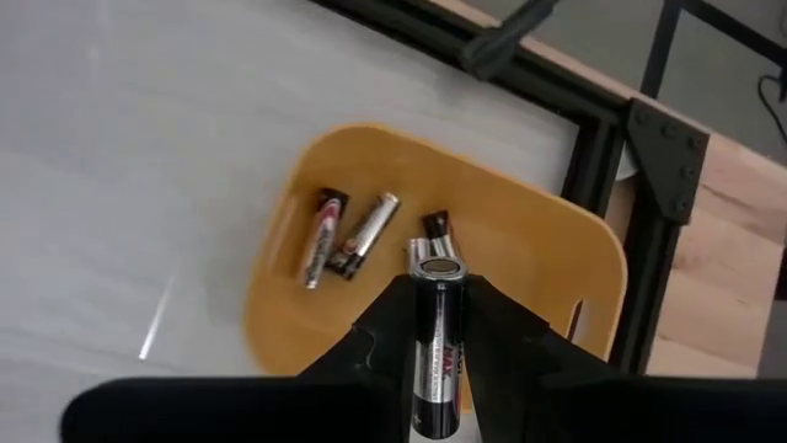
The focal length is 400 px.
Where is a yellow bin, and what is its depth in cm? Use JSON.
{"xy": [542, 247], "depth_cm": 20.6}
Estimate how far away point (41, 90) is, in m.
0.180
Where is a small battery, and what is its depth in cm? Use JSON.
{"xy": [346, 262], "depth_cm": 19.1}
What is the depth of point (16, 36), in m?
0.178
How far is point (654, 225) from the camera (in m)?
0.237
